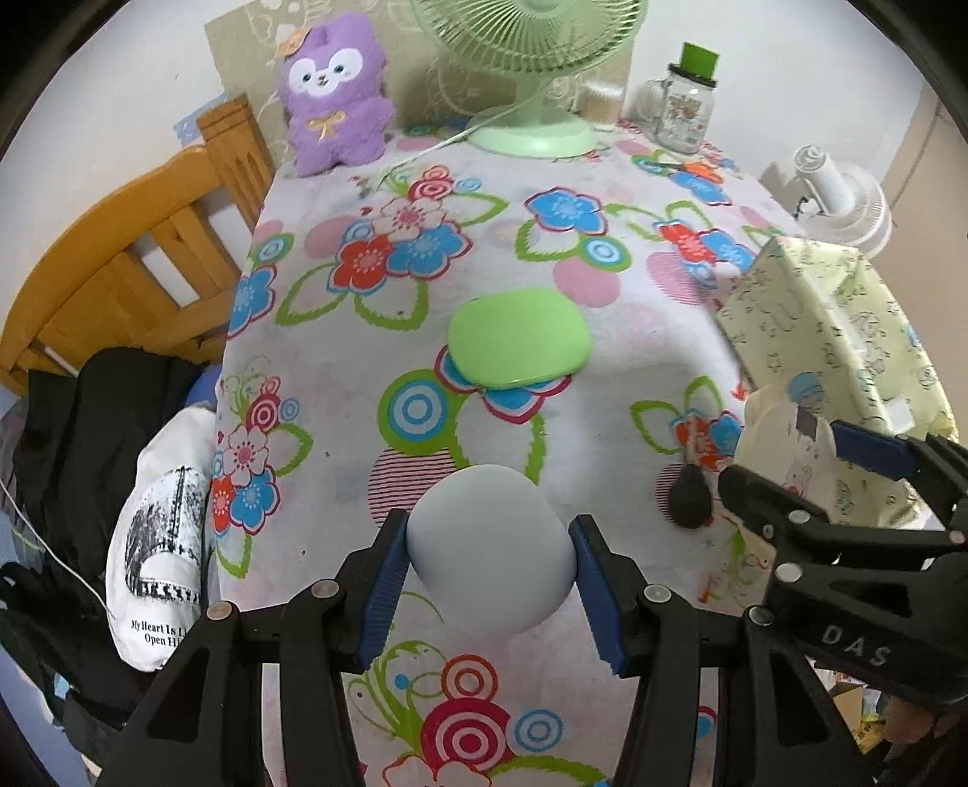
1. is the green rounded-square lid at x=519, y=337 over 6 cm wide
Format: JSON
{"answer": true}
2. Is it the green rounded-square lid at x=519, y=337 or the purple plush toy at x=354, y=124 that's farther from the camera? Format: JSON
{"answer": "purple plush toy"}
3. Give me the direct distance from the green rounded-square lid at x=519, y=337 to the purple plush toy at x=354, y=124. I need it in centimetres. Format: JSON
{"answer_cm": 34.8}
